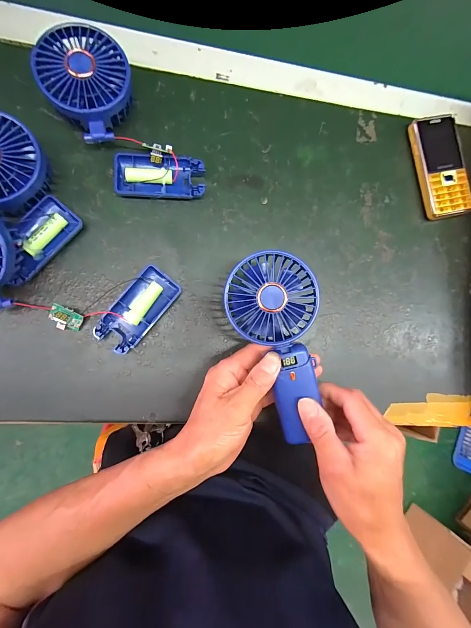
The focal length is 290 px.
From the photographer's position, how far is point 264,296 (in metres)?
0.265

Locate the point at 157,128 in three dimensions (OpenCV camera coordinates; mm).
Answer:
(-90, -213, 333)

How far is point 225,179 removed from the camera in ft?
1.120

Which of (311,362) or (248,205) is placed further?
(248,205)

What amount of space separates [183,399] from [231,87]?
0.373 meters

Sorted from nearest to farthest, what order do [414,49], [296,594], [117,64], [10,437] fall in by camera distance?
[296,594]
[117,64]
[414,49]
[10,437]

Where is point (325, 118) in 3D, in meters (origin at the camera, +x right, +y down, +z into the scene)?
(0.113, -0.246, 0.365)

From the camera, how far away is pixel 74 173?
31.7cm

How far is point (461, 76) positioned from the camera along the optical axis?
0.509 meters

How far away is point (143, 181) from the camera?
0.316 metres

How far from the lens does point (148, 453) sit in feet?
0.880

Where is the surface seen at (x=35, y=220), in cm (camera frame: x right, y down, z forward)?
(-20.6, -9.6, 30.0)

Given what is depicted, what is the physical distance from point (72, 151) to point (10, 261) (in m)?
0.150

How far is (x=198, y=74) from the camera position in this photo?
0.343 meters

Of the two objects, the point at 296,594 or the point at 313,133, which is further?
the point at 313,133

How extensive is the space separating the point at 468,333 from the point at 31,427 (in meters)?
1.111

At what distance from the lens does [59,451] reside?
91.6 cm

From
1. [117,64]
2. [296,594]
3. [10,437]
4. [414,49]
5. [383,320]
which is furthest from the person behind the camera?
[10,437]

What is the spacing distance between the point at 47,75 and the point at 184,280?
9.15 inches

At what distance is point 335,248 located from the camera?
357mm

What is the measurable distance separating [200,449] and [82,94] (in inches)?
13.85

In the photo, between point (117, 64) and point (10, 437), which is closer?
point (117, 64)

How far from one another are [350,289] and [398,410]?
0.160 m
